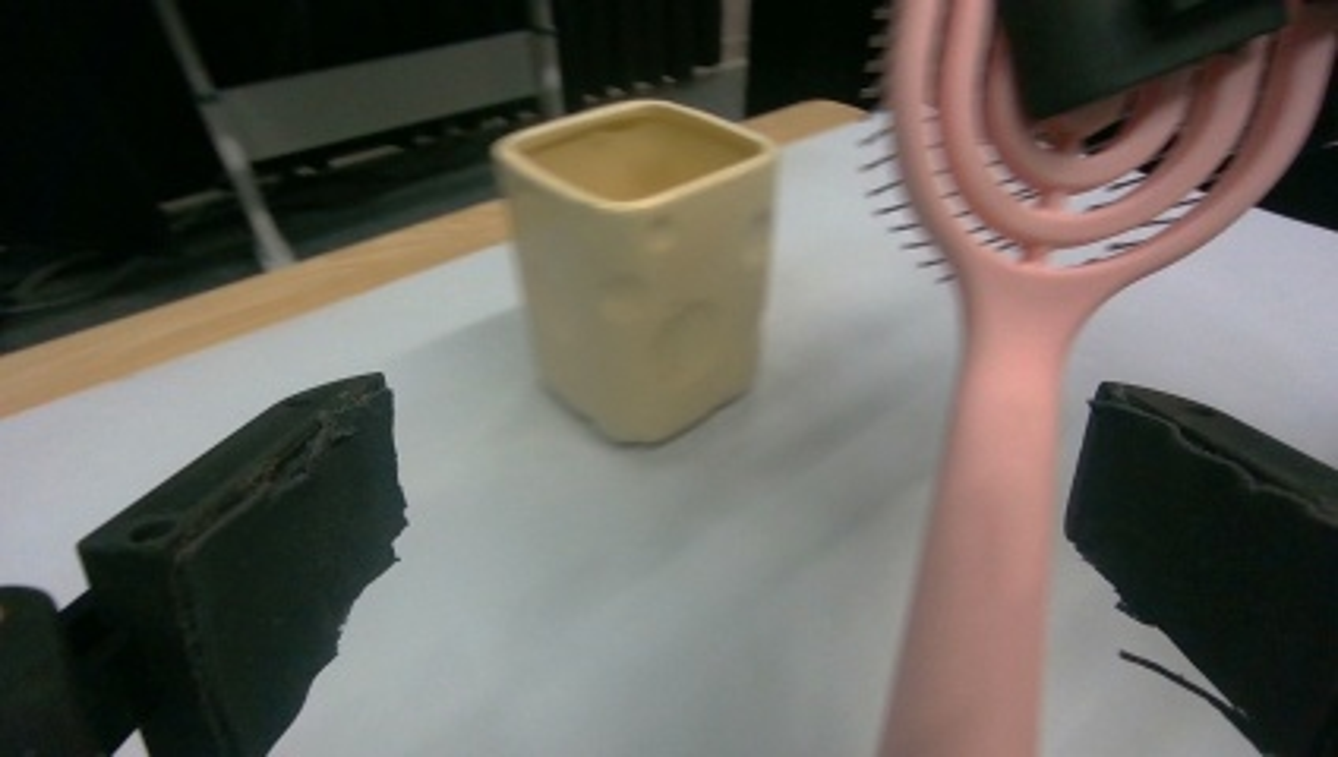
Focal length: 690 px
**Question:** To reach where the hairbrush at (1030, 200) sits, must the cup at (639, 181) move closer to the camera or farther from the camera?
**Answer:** Closer.

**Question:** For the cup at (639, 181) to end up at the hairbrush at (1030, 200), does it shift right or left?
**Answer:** Right.

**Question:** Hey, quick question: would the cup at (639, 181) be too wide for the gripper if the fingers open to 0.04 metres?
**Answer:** Yep.

